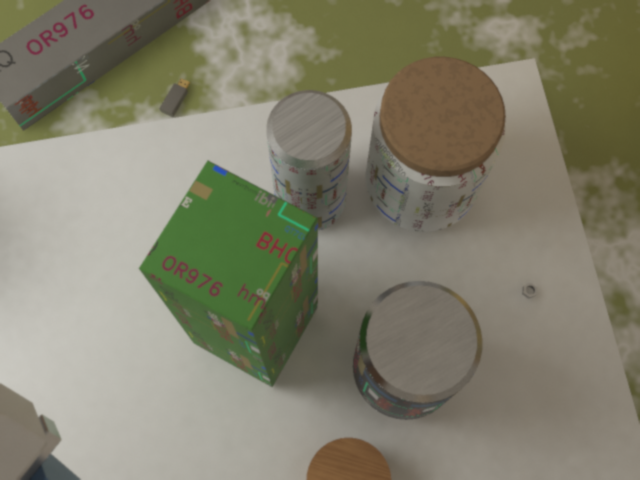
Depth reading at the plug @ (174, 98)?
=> It's roughly 683 millimetres from the lens.
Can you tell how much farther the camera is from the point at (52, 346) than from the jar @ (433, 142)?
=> Depth difference is 84 millimetres.
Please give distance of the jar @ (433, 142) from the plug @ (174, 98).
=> Roughly 234 millimetres in a straight line.
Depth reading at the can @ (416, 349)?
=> It's 521 millimetres away.
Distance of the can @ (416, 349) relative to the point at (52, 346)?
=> Somewhere around 274 millimetres.
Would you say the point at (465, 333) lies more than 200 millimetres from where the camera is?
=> yes
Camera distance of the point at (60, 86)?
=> It's about 668 millimetres away.
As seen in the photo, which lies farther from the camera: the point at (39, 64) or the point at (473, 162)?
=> The more distant is the point at (39, 64).
